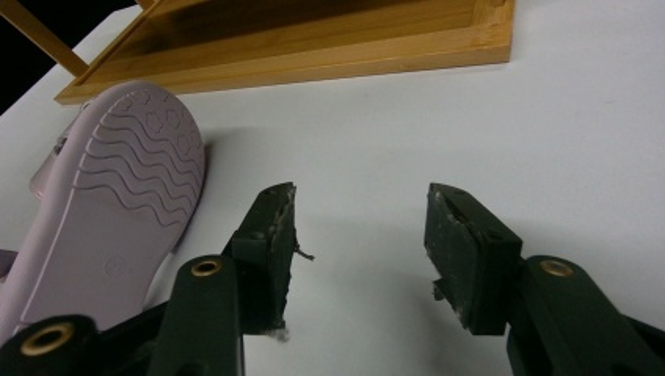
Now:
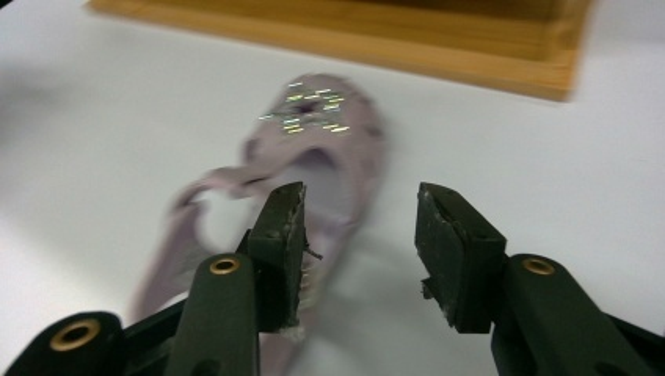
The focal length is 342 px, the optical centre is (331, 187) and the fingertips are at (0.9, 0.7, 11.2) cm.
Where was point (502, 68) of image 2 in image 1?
[431, 43]
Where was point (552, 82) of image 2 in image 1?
[488, 42]
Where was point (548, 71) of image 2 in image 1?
[481, 32]
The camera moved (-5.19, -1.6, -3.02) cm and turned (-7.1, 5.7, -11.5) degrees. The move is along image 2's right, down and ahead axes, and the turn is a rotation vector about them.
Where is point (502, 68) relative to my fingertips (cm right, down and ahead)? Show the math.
In image 1: (431, 43)
Lens distortion: small
Corrected for the turn = (431, 43) rotated by (7.1, -5.7, 11.5) degrees = (431, 16)
Parallax in x = 431 - 502 = -71 px
Pixels from centre = 431 - 331 = 100 px
Depth = (focal length * move right - pixels from centre * move ahead) / parallax = (342 * (-5.19) - 100 * (-3.02)) / (-71) = (-1774.98 - (-302)) / (-71) = -1472.98 / (-71) = 20.7 cm
Right of the camera = (x - centre x) * depth / focal length = (502 - 331) * 20.7 / 342 = 10.3 cm
Down from the camera = (y - centre y) * depth / focal length = (68 - 187) * 20.7 / 342 = -7.2 cm
Offset = (right, down, depth) - fingertips = (10.3, -7.2, 20.7) - (0.9, 0.7, 11.2) = (9.4, -7.9, 9.5) cm
Between the fingers? no
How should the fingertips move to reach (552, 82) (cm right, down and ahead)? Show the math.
In image 1: (488, 42)
Lens distortion: small
Corrected for the turn = (488, 42) rotated by (7.1, -5.7, 11.5) degrees = (486, 29)
Parallax in x = 486 - 552 = -66 px
Pixels from centre = 486 - 331 = 155 px
Depth = (focal length * move right - pixels from centre * move ahead) / parallax = (342 * (-5.19) - 155 * (-3.02)) / (-66) = (-1774.98 - (-468.1)) / (-66) = -1306.88 / (-66) = 19.8 cm
Right of the camera: about 13.0 cm
Down from the camera: about -6.1 cm
Offset = (right, down, depth) - fingertips = (13.0, -6.1, 19.8) - (0.9, 0.7, 11.2) = (12.1, -6.8, 8.6) cm
Between the fingers? no
